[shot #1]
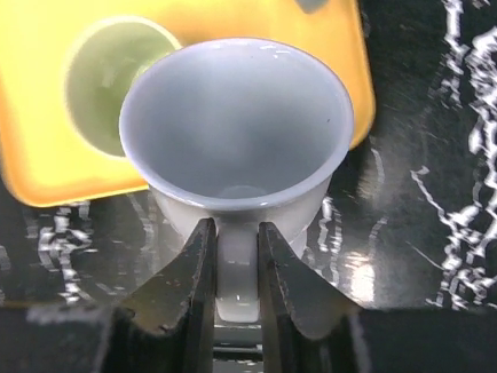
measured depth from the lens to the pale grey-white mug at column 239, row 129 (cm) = 19.8
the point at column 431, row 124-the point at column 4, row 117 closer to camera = point at column 431, row 124
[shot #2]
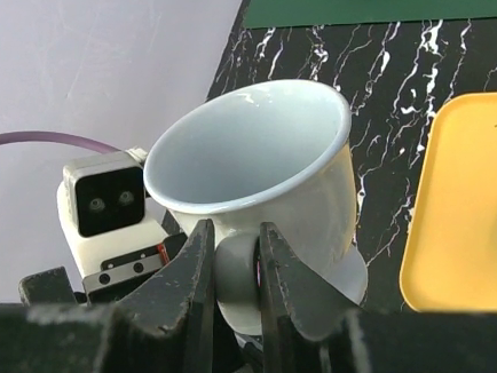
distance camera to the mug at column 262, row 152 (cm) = 19.9
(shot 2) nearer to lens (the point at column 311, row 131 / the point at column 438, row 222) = point at column 311, row 131
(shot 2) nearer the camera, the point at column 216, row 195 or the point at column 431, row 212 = point at column 216, row 195
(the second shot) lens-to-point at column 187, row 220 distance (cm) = 15.4
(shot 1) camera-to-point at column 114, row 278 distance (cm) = 38.5
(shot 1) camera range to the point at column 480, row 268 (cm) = 32.4
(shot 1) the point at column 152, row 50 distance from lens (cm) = 31.8
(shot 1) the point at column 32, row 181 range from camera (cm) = 38.6
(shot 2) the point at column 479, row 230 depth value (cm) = 41.5
